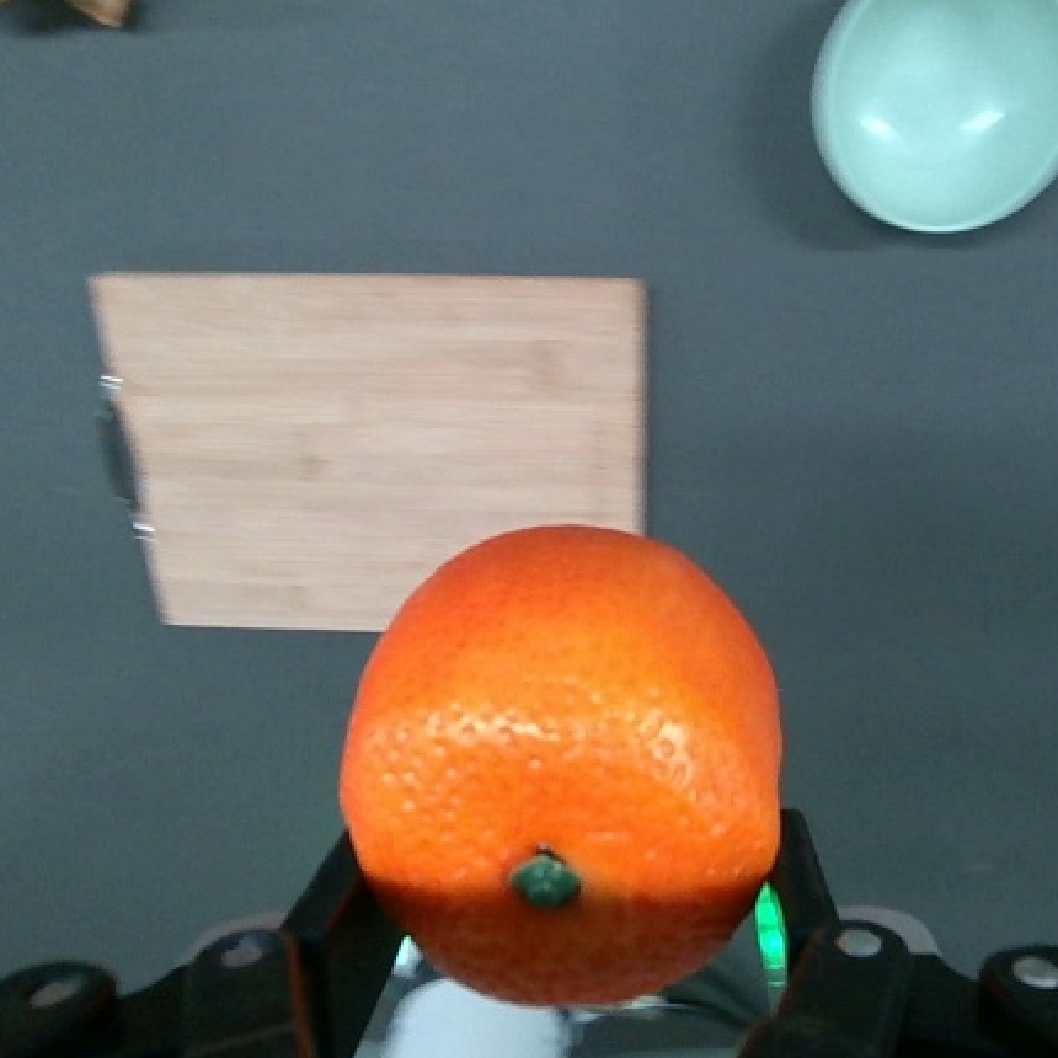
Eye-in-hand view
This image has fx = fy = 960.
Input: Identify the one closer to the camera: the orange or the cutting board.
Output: orange
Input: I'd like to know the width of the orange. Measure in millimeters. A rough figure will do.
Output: 62
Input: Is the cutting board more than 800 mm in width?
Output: No.
